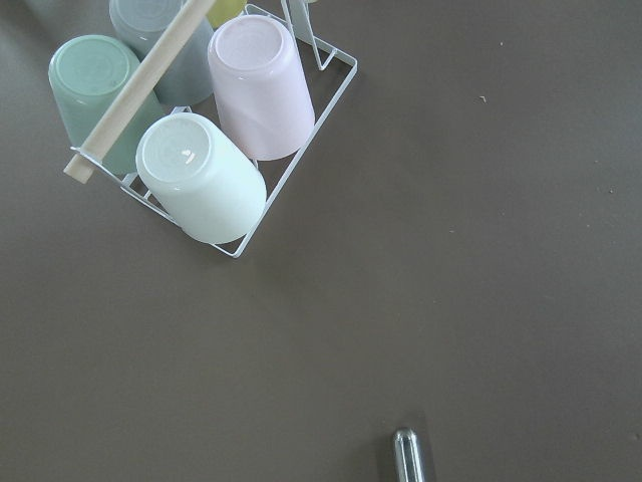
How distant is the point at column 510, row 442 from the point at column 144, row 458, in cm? roughly 31.8 cm
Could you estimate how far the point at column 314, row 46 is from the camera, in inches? 16.3 in from the camera.
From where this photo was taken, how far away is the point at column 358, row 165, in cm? Close to 45.2 cm.
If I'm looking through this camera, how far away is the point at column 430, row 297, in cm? I'd say 42.7 cm.
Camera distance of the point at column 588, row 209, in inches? I'd say 17.2 in.
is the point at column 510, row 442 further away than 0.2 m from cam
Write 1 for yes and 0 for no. 1
